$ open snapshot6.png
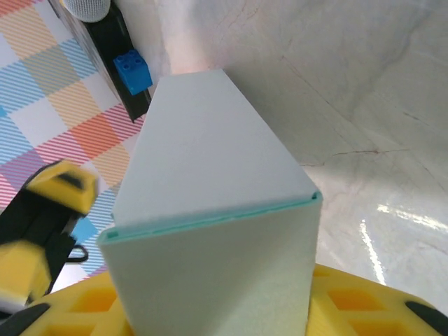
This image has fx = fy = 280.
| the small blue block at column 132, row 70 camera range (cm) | 34 |
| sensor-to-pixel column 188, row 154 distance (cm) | 7 |
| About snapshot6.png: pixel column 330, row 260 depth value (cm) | 21 |
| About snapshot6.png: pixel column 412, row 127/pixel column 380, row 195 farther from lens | pixel column 380, row 195 |
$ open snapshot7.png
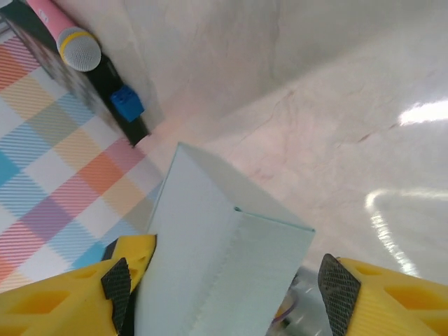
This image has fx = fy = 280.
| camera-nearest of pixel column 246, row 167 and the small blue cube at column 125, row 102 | pixel column 246, row 167 |
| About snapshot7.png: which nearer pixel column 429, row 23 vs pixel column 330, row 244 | pixel column 429, row 23 |
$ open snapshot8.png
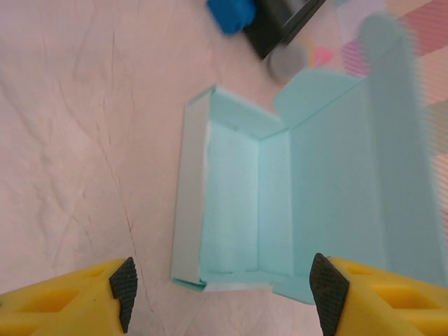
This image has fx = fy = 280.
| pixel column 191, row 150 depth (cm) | 22 |
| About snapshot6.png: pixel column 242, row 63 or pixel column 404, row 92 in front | pixel column 404, row 92 |
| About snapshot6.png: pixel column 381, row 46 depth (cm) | 9 |
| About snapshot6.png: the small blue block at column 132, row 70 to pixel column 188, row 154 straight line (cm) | 31 |
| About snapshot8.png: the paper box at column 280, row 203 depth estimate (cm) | 26 |
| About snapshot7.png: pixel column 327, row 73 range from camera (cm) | 15 |
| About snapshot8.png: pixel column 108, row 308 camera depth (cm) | 7 |
